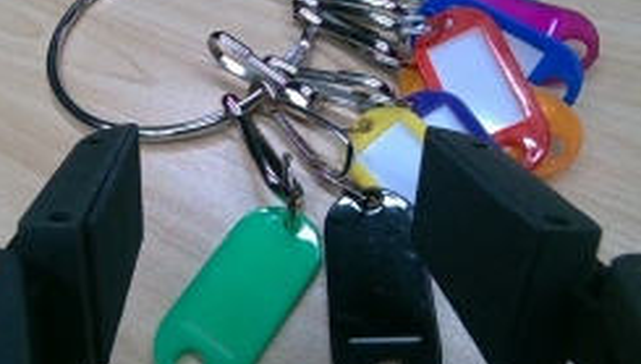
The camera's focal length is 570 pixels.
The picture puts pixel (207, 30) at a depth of 7 in.
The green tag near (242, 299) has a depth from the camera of 5 in.
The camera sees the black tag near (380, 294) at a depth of 5 in.
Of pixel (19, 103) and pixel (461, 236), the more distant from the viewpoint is pixel (19, 103).
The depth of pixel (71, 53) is 7 in.
